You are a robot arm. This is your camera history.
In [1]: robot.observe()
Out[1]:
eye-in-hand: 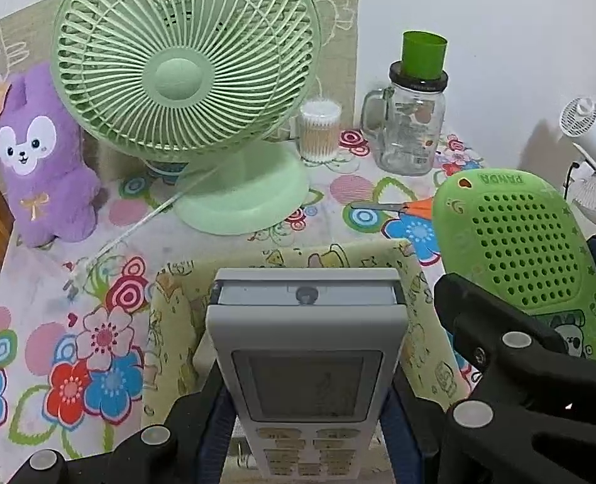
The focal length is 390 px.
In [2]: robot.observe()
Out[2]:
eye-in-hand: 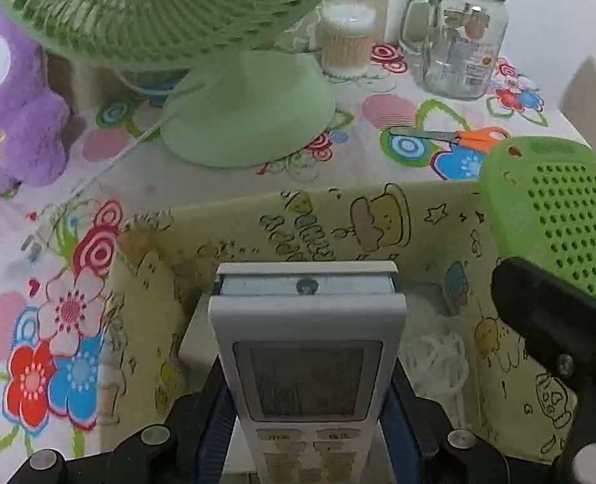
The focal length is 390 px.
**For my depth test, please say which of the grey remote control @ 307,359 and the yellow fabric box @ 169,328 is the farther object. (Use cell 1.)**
the yellow fabric box

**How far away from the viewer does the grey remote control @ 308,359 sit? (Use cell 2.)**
88 mm

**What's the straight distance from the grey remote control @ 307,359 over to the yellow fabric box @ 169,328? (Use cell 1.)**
205 mm

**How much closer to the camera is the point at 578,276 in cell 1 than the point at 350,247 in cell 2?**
87 mm

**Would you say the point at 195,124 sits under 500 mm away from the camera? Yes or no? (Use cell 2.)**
yes

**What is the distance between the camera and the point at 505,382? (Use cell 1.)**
68 mm

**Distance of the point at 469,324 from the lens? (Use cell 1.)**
95 mm

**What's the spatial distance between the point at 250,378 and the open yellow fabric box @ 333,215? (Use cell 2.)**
112 mm

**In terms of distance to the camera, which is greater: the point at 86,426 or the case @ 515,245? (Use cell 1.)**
the point at 86,426

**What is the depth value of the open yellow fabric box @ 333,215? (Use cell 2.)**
190 mm

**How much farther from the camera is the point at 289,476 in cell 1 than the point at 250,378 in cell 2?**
52 mm

